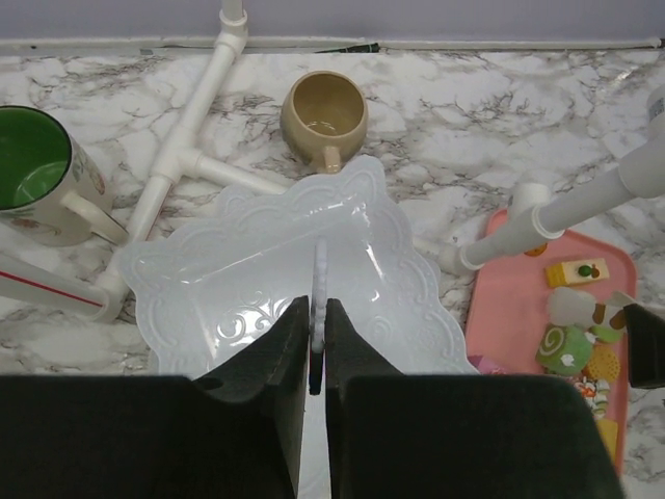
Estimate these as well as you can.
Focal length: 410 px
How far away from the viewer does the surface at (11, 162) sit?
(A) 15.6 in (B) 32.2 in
A
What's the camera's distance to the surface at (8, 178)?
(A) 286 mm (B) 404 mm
B
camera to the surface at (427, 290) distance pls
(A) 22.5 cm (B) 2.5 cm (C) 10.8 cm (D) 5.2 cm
A
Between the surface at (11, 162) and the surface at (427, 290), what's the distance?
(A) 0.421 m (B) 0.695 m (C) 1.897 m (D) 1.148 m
A
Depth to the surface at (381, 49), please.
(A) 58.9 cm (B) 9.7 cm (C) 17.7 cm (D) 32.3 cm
A
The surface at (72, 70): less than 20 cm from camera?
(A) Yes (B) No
B
